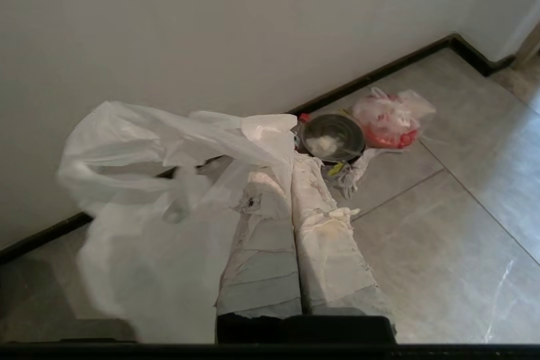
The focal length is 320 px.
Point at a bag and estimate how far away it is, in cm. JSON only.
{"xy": [393, 115], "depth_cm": 88.1}
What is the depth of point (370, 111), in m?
0.89
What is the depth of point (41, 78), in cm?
55.3
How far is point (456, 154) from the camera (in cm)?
92.4
